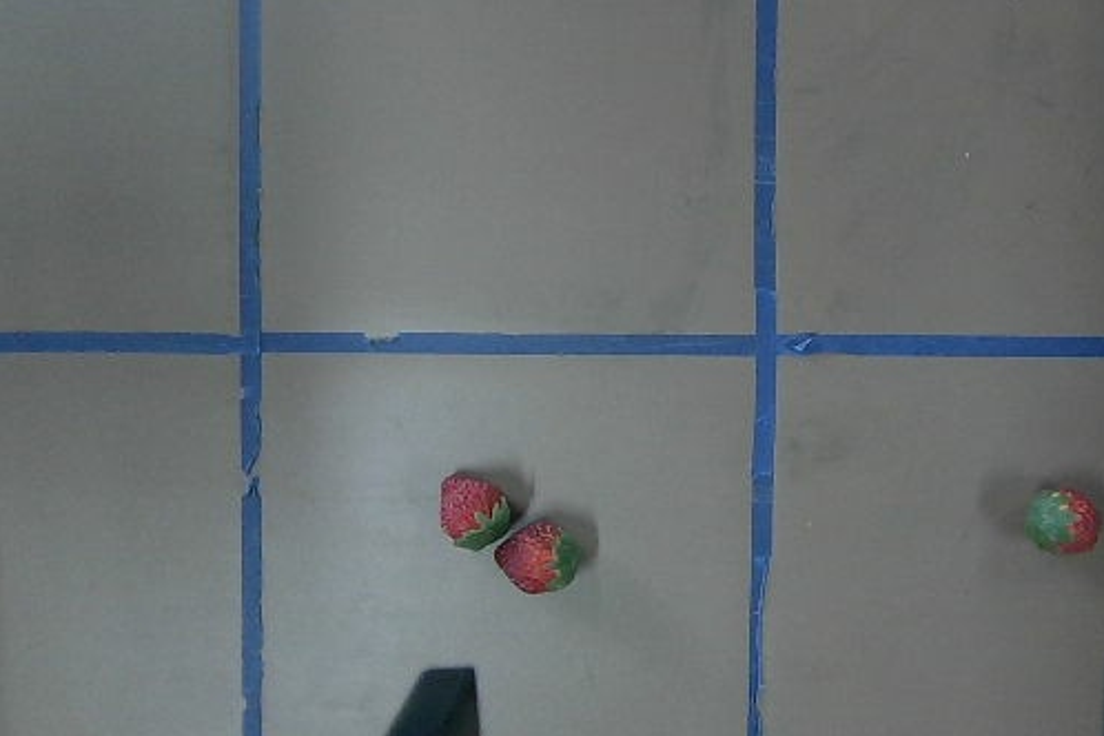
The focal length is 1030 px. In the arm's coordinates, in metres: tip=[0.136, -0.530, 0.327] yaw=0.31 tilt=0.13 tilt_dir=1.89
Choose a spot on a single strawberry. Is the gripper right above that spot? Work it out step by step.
Single strawberry: pixel (1062, 519)
Spot straight below the gripper: (744, 453)
Gap right in the picture ≈ 0.142 m
Gap up in the picture ≈ -0.030 m
Picture right, in the arm's axes = (cos(yaw), sin(yaw)) = (cos(0.31), sin(0.31)) = (0.952, 0.305)
Picture up, in the arm's axes = (-sin(yaw), cos(yaw)) = (-0.305, 0.952)
Move = gap right · picture right + gap up · picture up = 0.142 · (0.952, 0.305) + (-0.030) · (-0.305, 0.952) = (0.144, 0.015) m
Target = tip + move = (0.136, -0.530) + (0.144, 0.015) = (0.280, -0.515) m
Distance to move = √(0.144² + 0.015²) = 0.145 m
Lined up (within 0.02 m)? 0.145 ≥ 0.02, so no
